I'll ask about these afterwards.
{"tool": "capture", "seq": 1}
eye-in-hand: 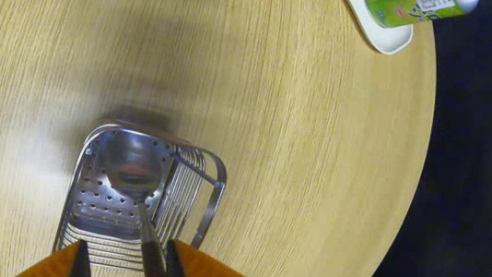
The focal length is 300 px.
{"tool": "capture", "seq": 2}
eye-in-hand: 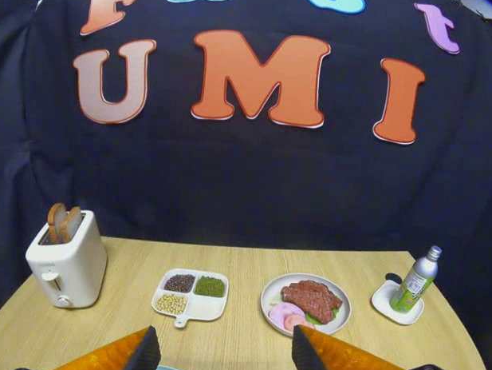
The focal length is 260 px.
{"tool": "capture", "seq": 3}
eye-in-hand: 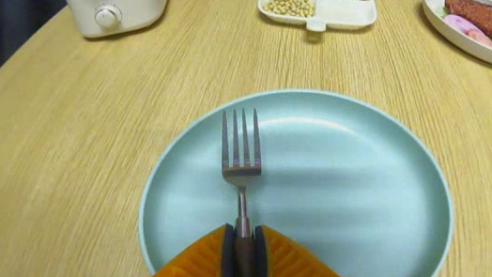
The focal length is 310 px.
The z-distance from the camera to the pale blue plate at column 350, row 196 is 20.6 cm.
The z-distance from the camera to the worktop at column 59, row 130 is 26.8 cm.
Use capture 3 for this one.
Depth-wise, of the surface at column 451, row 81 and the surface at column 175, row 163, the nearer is the surface at column 175, row 163.
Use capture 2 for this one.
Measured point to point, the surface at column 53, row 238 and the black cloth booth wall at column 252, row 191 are 55.0 cm apart.
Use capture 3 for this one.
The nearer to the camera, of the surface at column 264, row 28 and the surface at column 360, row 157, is the surface at column 360, row 157.
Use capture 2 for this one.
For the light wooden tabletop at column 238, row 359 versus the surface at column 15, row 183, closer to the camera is the light wooden tabletop at column 238, row 359.
